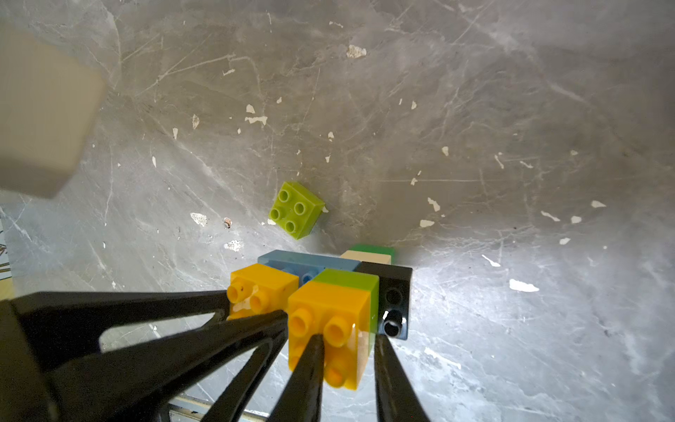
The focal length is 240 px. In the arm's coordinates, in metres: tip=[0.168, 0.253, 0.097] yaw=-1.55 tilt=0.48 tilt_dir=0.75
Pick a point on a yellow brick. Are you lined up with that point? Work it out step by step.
Yellow brick: at (329, 309)
Where the gripper would land: (347, 346)
Gap right in the image ≈ -0.006 m
Gap up in the image ≈ 0.015 m
Image right, in the arm's axes = (cos(yaw), sin(yaw)) = (cos(-1.55), sin(-1.55)) = (0.021, -1.000)
Image up, in the arm's axes = (-sin(yaw), cos(yaw)) = (1.000, 0.021)
Move = gap right · image right + gap up · image up = -0.006 · (0.021, -1.000) + 0.015 · (1.000, 0.021) = (0.015, 0.006) m
Goal = tip + move = (0.168, 0.253) + (0.015, 0.006) = (0.183, 0.259) m
Distance to move = √(0.015² + 0.006²) = 0.016 m
Lined up (within 0.02 m)? 0.016 < 0.02, so yes
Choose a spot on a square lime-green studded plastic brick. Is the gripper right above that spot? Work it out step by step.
Square lime-green studded plastic brick: at (296, 210)
Where the gripper would land: (347, 346)
Gap right in the image ≈ -0.065 m
Gap up in the image ≈ 0.041 m
Image right, in the arm's axes = (cos(yaw), sin(yaw)) = (cos(-1.55), sin(-1.55)) = (0.021, -1.000)
Image up, in the arm's axes = (-sin(yaw), cos(yaw)) = (1.000, 0.021)
Move = gap right · image right + gap up · image up = -0.065 · (0.021, -1.000) + 0.041 · (1.000, 0.021) = (0.040, 0.066) m
Goal = tip + move = (0.168, 0.253) + (0.040, 0.066) = (0.208, 0.319) m
Distance to move = √(0.040² + 0.066²) = 0.077 m
Lined up (within 0.02 m)? 0.077 ≥ 0.02, so no
